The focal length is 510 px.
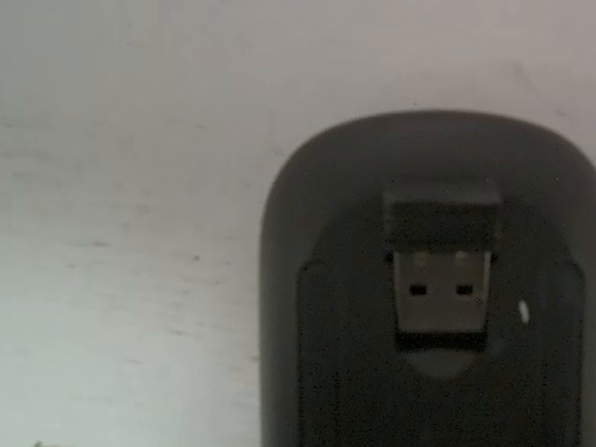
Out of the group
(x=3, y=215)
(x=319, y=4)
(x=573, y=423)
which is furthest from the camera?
(x=3, y=215)

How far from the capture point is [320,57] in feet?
0.30

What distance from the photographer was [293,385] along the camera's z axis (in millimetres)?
78

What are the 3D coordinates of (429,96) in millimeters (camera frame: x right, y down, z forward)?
(23, -21, 88)

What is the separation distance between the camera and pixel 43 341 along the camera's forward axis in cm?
11.6

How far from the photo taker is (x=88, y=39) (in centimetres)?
10.5

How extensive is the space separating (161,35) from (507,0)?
0.06 meters

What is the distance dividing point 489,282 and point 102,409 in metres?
0.08

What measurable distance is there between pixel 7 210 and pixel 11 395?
0.03 meters

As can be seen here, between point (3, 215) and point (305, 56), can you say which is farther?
point (3, 215)

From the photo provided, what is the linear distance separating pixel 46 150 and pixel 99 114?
0.039ft

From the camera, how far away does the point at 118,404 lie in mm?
113

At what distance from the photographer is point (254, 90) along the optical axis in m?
0.10

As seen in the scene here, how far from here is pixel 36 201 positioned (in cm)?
11.2

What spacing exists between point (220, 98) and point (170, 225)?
0.078ft

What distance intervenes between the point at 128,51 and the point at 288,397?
6.5 centimetres

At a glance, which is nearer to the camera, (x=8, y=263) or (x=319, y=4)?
(x=319, y=4)

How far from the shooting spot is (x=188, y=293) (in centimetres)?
10.6

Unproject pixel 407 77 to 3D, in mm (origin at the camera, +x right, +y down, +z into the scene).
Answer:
(20, -24, 89)

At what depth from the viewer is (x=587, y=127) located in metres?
0.08

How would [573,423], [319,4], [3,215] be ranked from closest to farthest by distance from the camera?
[573,423], [319,4], [3,215]

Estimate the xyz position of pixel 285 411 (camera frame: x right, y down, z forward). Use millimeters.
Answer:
(-1, 25, 79)
